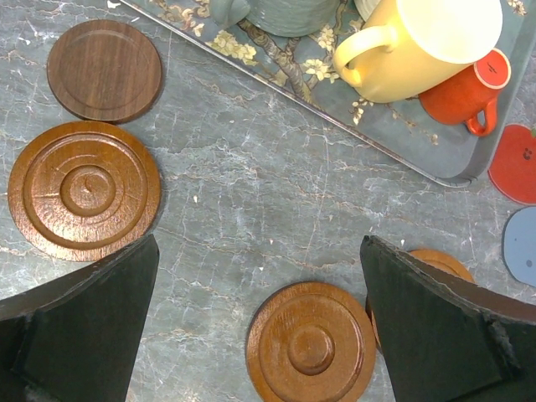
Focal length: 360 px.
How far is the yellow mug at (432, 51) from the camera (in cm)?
24.3
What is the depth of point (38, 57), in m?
0.292
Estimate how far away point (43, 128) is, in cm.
28.6
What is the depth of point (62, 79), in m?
0.288
